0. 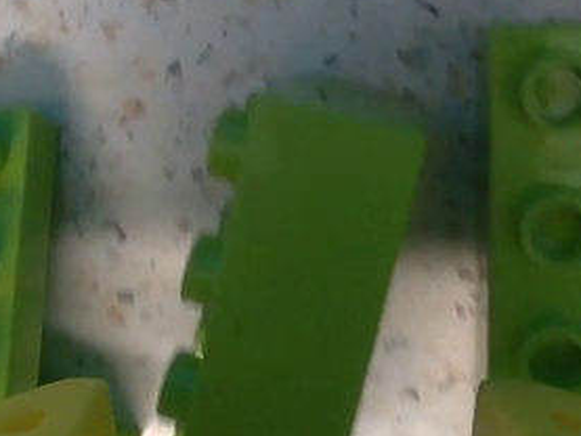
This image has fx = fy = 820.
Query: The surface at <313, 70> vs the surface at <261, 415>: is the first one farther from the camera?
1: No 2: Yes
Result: 2
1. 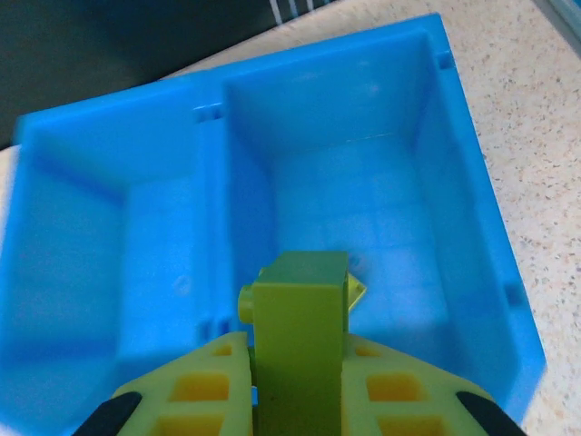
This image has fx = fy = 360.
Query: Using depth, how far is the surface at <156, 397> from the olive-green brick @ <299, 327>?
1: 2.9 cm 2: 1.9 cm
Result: 1
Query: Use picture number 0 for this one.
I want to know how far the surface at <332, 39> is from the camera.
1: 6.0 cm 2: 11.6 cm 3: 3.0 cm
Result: 2
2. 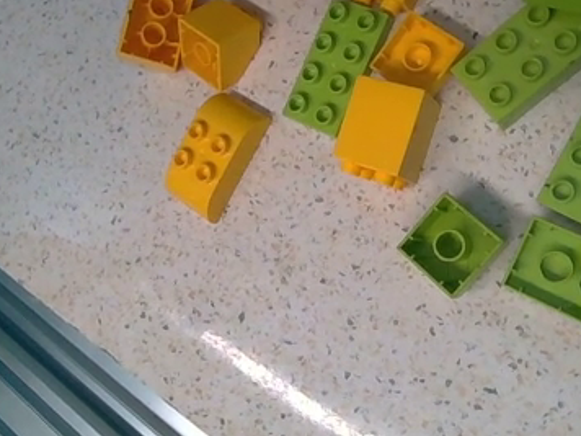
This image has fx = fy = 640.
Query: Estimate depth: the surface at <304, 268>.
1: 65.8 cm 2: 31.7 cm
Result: 2
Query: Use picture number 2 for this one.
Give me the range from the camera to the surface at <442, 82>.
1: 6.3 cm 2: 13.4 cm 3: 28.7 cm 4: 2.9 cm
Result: 3
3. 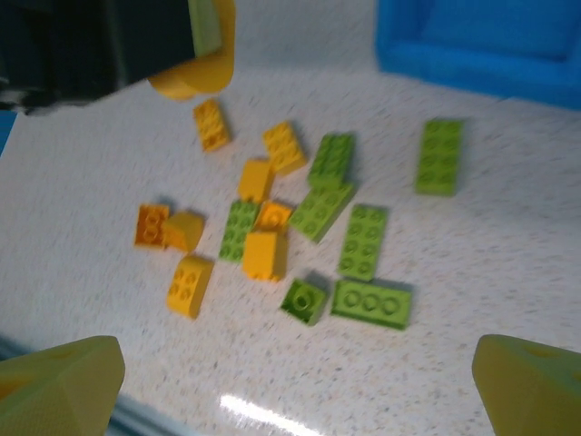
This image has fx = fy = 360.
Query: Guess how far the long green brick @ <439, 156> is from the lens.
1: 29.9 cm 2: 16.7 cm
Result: 1
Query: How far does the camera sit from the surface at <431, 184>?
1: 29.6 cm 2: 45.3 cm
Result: 1
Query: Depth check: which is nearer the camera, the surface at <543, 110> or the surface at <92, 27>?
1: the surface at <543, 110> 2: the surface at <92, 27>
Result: 2
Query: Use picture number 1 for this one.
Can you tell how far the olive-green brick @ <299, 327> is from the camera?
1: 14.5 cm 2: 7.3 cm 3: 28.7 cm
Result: 2
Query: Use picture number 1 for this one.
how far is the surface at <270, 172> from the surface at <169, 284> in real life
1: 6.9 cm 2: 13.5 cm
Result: 2
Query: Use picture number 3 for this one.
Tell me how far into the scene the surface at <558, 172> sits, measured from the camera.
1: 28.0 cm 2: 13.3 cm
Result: 1
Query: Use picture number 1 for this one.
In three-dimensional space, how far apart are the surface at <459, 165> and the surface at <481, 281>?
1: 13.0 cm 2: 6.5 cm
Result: 2
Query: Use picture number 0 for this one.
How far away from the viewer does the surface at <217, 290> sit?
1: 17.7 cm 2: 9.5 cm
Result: 2
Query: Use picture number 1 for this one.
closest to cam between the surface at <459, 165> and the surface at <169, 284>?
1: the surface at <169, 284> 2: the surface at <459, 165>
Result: 2
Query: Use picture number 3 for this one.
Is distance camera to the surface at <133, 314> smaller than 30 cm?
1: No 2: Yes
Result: 1
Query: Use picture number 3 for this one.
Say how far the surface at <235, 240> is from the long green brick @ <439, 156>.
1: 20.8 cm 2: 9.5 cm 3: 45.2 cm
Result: 1
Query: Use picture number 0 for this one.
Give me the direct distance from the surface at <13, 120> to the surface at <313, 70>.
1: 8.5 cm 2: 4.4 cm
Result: 2
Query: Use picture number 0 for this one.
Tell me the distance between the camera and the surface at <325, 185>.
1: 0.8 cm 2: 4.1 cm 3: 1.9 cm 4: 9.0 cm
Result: 4
